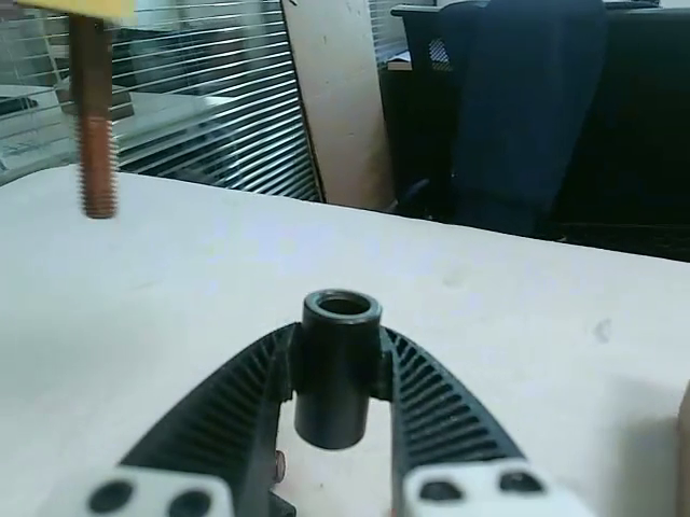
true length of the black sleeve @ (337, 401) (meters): 0.041
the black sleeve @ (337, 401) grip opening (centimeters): 2.2
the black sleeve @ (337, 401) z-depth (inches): 4.8
